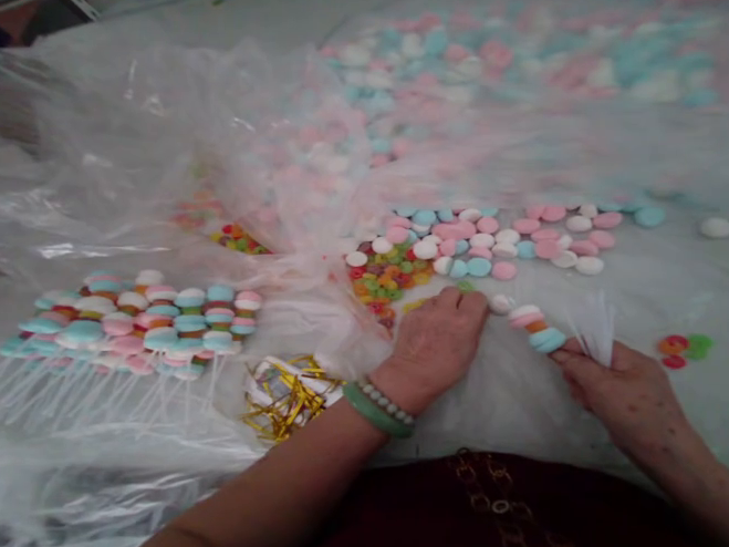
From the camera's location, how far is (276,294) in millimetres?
415

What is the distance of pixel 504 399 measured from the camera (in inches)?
12.28

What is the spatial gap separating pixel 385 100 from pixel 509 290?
0.284 metres

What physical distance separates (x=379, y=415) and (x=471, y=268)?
0.678 feet

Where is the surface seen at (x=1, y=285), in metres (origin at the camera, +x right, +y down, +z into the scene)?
(-0.404, 0.017, 0.425)

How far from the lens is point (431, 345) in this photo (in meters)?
0.303

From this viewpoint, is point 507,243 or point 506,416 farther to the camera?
point 507,243

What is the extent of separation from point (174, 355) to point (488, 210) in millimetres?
395

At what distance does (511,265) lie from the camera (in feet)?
1.196

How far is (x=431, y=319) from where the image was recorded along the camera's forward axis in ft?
1.010

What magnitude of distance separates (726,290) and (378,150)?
373 mm

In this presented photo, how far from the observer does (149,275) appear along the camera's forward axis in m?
0.413

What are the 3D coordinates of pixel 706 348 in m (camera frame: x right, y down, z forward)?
(0.301, 0.087, 0.294)

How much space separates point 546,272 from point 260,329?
1.063 feet

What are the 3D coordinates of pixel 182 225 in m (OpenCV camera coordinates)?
(-0.238, -0.085, 0.484)

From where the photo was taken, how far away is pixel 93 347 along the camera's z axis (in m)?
0.368

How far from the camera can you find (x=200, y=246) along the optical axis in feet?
1.357

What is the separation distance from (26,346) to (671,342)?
0.626m

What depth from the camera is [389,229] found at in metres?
0.380
